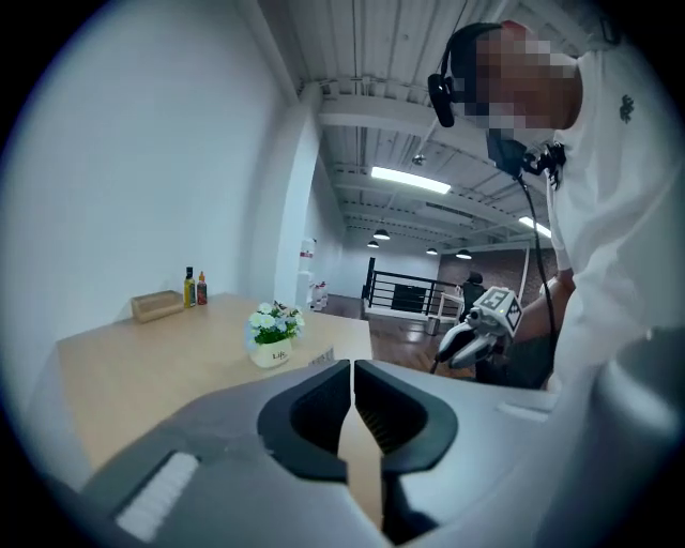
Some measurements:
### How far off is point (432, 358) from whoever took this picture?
176 cm

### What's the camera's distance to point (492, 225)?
284 cm

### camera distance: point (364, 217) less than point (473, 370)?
nope

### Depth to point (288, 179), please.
114 cm

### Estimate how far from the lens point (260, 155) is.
99 cm

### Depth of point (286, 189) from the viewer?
115 cm

